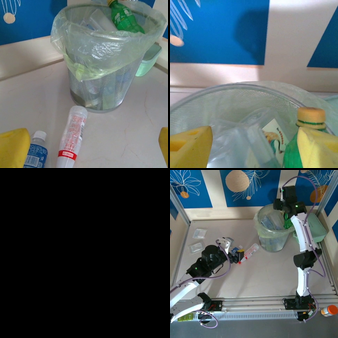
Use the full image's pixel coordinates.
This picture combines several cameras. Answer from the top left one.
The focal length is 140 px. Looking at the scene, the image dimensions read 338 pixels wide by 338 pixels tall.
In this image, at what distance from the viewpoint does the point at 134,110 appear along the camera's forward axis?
485mm

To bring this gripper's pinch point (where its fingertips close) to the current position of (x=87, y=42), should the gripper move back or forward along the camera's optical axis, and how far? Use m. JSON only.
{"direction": "forward", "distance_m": 0.180}

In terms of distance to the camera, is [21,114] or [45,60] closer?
[21,114]

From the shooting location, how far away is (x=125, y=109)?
1.597 ft

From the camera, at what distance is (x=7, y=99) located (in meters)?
0.498

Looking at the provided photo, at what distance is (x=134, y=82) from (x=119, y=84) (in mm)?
254

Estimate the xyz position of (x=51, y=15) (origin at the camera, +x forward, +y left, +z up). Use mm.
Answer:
(559, 129, 276)

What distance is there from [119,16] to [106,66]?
0.640 feet

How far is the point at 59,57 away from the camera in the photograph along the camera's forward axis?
2.311 feet

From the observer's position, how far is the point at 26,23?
1.717ft

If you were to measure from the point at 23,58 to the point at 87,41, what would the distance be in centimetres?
42.1

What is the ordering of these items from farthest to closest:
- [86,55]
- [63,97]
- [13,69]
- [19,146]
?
[13,69] → [63,97] → [86,55] → [19,146]

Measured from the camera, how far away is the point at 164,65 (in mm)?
732

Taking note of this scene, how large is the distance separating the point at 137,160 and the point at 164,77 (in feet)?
1.454

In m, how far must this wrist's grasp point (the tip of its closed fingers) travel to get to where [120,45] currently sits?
0.215

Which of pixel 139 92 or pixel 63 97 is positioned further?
pixel 139 92

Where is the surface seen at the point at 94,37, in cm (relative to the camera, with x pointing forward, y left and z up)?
(26.5, -2.0, 8.9)

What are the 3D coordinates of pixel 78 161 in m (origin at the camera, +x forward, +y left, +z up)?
(0.355, 0.015, -0.200)

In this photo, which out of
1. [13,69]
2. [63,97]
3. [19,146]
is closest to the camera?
[19,146]

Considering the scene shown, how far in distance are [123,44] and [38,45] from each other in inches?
17.37

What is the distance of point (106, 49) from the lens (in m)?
0.275

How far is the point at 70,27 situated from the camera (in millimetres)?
286

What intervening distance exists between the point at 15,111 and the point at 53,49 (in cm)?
32.9

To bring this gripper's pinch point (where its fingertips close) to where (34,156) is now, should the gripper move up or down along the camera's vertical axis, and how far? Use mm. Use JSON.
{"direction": "down", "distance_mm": 125}

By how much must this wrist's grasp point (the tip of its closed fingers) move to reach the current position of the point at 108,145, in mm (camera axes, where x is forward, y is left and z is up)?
(296, -63, -140)

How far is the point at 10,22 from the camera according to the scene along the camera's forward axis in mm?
493

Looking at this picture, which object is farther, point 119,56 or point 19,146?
point 119,56
